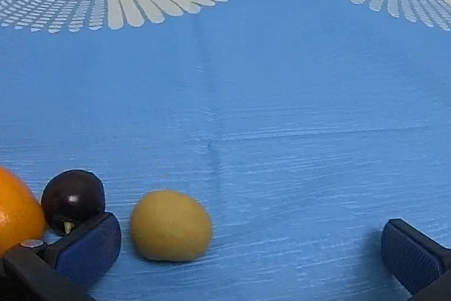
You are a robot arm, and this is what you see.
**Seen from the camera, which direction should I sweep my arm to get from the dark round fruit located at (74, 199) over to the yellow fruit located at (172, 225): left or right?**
right

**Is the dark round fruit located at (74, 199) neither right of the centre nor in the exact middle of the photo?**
yes

